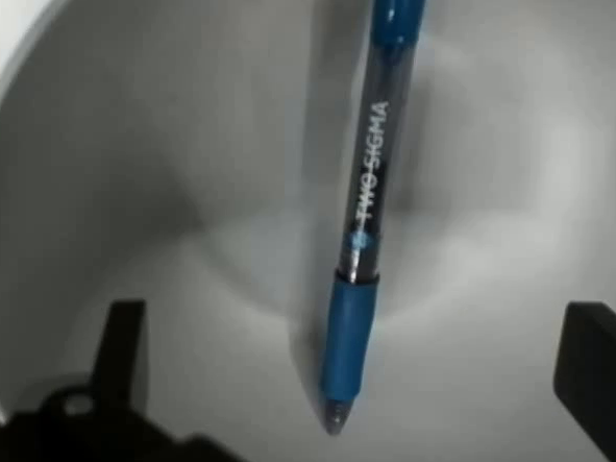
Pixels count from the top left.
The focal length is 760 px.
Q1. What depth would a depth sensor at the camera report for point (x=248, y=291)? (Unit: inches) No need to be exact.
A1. That's 8 in.

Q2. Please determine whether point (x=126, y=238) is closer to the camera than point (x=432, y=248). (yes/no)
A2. yes

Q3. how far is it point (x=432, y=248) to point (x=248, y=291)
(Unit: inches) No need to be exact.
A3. They're about 2 in apart.

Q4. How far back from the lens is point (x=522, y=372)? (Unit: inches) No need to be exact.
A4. Approximately 8 in.

